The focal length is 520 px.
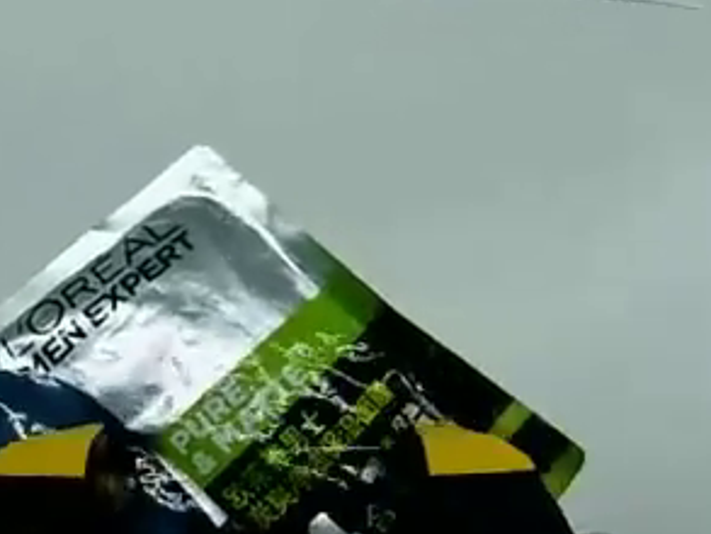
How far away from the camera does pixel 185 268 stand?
0.480 feet

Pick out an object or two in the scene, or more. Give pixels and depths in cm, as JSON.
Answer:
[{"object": "white bench", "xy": [435, 178], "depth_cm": 18.3}]

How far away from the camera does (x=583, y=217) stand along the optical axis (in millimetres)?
187

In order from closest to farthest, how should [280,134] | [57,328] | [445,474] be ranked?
[445,474] < [57,328] < [280,134]

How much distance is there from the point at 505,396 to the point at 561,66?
0.574 feet

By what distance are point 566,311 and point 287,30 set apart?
0.546ft

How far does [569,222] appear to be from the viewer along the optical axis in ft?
0.604

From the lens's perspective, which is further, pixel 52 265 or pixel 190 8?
pixel 190 8

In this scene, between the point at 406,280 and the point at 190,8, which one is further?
the point at 190,8

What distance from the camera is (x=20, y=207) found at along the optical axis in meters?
0.148

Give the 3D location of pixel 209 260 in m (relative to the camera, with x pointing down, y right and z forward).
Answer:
(-0.001, -0.043, 0.149)

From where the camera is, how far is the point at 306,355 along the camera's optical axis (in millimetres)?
141

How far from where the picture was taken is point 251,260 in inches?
5.96

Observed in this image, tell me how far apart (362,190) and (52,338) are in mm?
111

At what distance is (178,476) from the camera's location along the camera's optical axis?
0.387 feet

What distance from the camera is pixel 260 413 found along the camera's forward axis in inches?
5.13

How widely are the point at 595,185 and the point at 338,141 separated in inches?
4.30

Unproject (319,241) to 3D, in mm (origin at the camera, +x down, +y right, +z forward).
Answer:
(-8, -11, 162)
